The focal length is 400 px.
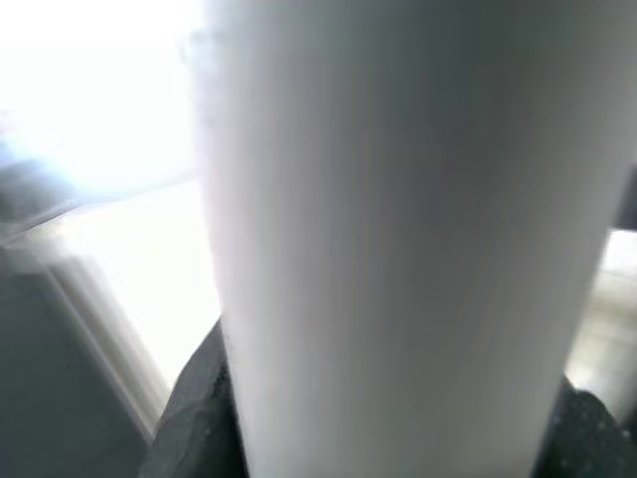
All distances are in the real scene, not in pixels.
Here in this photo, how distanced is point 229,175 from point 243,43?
0.049 ft

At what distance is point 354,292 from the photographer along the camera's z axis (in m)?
0.049

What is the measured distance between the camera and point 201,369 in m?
0.069

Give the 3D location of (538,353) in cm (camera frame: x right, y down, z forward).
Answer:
(3.1, 1.6, 5.6)

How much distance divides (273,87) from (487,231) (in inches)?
1.10

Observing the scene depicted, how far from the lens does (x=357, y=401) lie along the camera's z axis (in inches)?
2.25

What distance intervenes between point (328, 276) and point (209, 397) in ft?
0.106

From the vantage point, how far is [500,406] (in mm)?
59

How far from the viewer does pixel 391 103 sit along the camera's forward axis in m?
0.040

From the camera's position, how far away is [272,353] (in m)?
0.057

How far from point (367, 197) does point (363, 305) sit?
0.014 meters

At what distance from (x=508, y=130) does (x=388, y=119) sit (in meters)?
0.012

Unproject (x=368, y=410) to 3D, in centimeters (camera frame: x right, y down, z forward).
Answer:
(0.7, 2.5, 5.8)

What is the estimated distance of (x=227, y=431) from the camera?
0.063 metres

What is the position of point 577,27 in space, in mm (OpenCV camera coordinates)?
(25, -20, 39)

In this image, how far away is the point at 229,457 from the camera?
62mm

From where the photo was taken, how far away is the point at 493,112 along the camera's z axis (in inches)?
1.57
